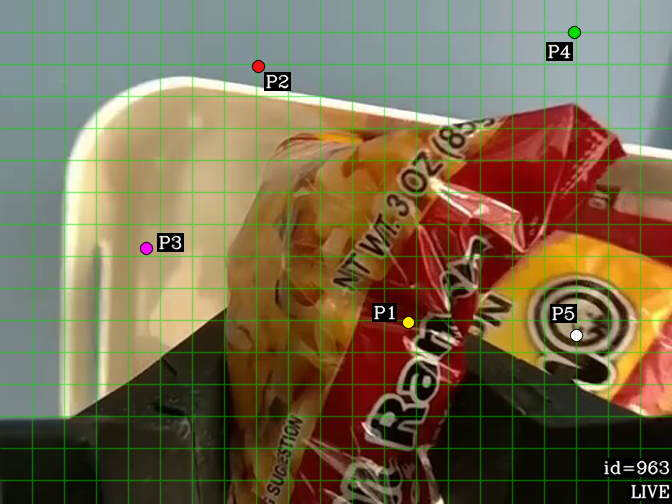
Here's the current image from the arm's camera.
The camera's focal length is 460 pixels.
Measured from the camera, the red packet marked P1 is 69 mm away.
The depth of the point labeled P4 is 218 mm.
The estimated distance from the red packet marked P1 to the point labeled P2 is 140 mm.
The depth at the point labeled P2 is 175 mm.
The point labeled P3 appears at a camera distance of 161 mm.
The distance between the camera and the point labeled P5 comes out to 122 mm.
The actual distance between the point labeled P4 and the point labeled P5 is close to 160 mm.
